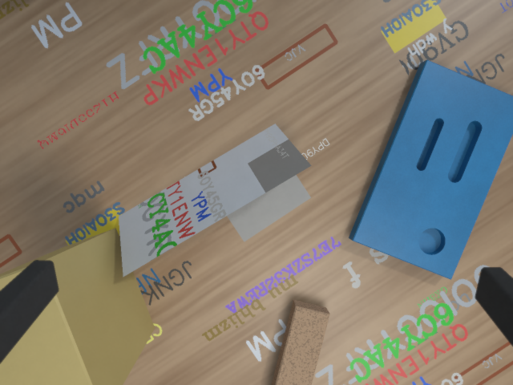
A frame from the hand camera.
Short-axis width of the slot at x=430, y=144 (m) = 0.006
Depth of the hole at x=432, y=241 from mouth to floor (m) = 0.006
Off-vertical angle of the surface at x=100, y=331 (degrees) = 0
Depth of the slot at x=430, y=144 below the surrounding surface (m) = 0.007
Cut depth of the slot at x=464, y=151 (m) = 0.007
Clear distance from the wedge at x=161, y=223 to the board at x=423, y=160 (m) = 0.044
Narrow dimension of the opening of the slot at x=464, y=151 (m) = 0.008
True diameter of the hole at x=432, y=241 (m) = 0.016
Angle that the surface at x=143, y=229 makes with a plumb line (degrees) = 34
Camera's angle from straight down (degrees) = 4
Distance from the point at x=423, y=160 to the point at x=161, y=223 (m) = 0.157
